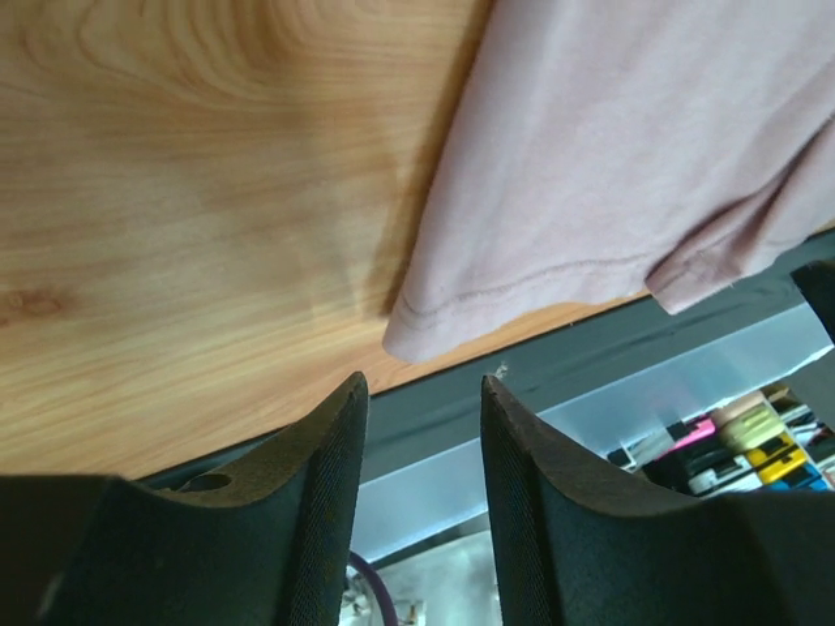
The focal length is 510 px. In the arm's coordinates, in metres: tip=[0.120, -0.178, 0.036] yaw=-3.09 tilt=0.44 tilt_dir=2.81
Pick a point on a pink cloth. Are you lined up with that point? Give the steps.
Pink cloth: pixel (642, 142)
Spot straight below the gripper: (395, 326)
Gap right in the image ≈ 0.081 m
Gap up in the image ≈ 0.040 m
Image right, in the arm's axes = (cos(yaw), sin(yaw)) = (cos(-3.09), sin(-3.09)) = (-0.999, -0.052)
Image up, in the arm's axes = (-sin(yaw), cos(yaw)) = (0.052, -0.999)
Move = gap right * image right + gap up * image up = 0.081 * (-0.999, -0.052) + 0.040 * (0.052, -0.999) = (-0.079, -0.044) m
Goal = tip + move = (0.120, -0.178) + (-0.079, -0.044) = (0.041, -0.222) m
Distance to move = sqrt((-0.079)^2 + (-0.044)^2) = 0.090 m
Lined up (within 0.02 m)? 0.090 >= 0.02, so no
